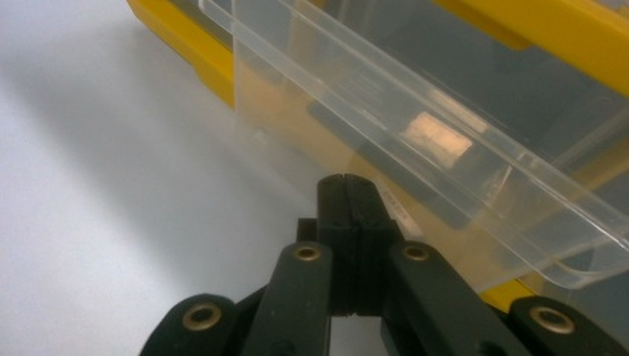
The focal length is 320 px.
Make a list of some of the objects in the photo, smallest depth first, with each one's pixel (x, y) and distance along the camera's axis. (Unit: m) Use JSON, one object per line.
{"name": "yellow plastic frame", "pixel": [594, 37], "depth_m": 0.074}
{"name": "yellow plastic frame", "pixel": [212, 61], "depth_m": 0.180}

